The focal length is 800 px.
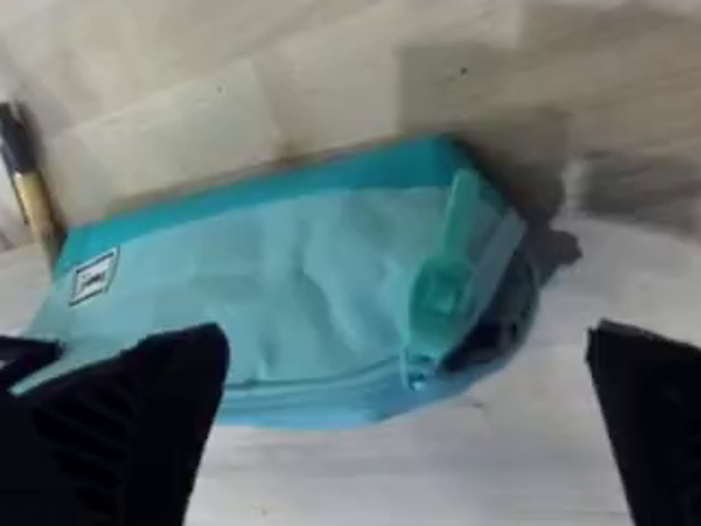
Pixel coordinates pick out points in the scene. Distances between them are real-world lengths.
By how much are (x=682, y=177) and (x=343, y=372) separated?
0.122 metres

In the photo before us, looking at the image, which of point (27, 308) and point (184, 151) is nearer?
point (184, 151)

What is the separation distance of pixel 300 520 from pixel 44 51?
0.271m

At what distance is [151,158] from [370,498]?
0.649 feet

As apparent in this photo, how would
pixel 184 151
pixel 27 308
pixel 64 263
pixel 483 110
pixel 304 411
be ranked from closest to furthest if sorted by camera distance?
pixel 304 411 → pixel 483 110 → pixel 184 151 → pixel 64 263 → pixel 27 308

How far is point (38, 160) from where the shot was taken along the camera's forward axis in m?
0.389

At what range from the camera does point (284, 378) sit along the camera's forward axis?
0.246 metres

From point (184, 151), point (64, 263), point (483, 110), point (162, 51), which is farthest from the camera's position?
point (64, 263)

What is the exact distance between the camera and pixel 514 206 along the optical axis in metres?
0.280

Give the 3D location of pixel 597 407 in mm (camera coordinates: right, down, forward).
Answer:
(97, 57, 307)

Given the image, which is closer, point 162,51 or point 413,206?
point 413,206

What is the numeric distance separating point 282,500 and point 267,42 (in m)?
0.258

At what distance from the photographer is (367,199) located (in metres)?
0.263

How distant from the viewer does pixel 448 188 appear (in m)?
0.251

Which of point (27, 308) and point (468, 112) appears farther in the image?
point (27, 308)

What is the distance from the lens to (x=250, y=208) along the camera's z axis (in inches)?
11.73

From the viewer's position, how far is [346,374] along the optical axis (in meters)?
0.235

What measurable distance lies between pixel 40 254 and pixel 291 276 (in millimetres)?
218

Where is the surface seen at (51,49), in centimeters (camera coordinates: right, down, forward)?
(-12.5, -9.0, 34.8)

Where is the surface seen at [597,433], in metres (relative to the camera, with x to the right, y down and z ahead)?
(0.099, 0.069, 0.314)

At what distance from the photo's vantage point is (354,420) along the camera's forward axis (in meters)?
0.240

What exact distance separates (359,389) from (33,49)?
22.2cm

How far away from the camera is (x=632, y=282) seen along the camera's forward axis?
0.273m
